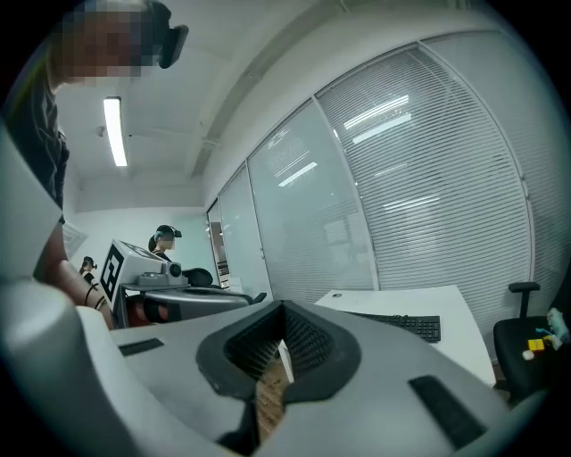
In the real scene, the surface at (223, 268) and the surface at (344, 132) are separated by 3.0 m, point to point.
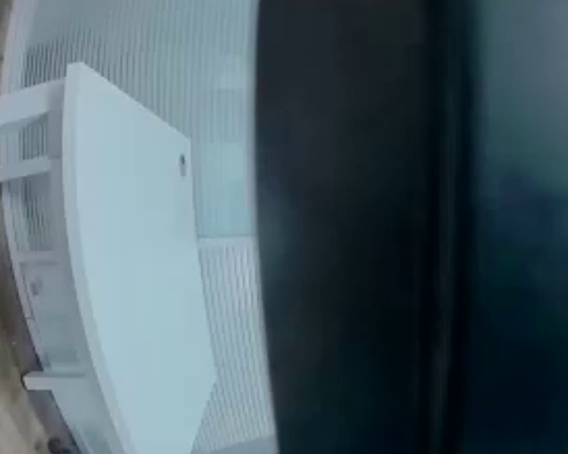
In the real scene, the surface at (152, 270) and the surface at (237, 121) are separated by 0.5 m, point to point.
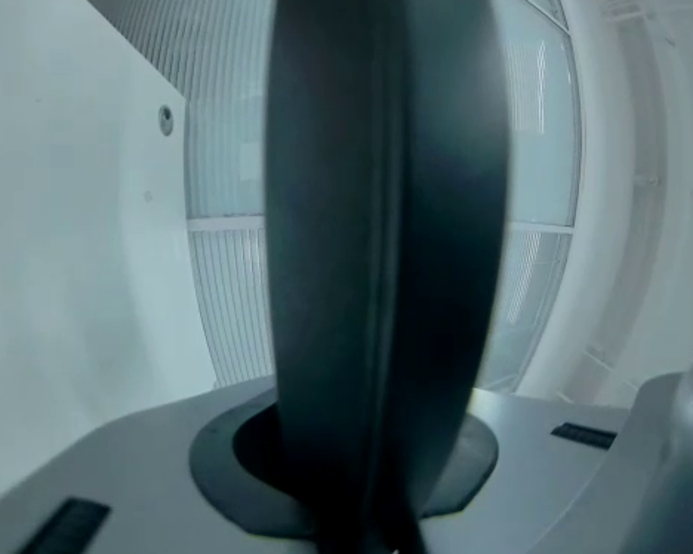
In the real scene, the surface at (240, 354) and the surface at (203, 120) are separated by 0.7 m, point to point.
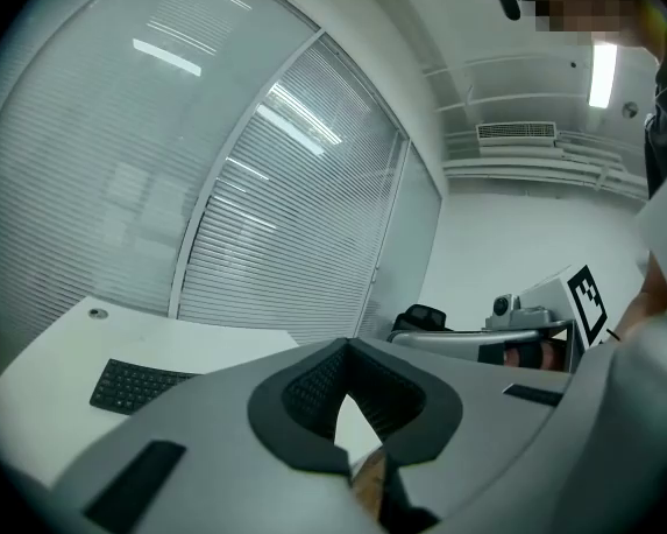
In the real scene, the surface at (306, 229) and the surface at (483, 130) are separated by 2.1 m, point to point.
